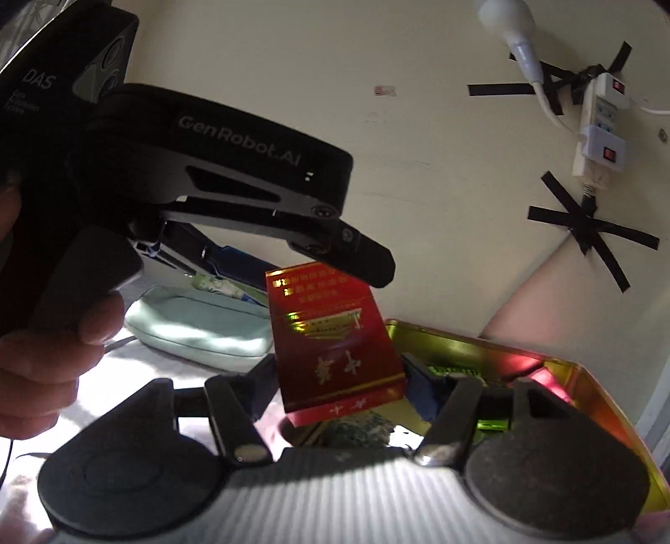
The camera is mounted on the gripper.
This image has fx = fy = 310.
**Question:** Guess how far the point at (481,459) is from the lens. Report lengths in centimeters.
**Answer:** Close to 5.1 cm.

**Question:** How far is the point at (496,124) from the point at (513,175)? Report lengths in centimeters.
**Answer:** That's roughly 7.2 cm.

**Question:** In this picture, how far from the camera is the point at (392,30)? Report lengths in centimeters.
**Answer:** The depth is 34.7 cm.

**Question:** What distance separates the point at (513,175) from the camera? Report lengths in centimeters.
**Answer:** Approximately 34.5 cm.

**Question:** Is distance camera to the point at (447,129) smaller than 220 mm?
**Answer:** no

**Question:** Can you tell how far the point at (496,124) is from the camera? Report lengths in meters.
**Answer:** About 0.337 m.

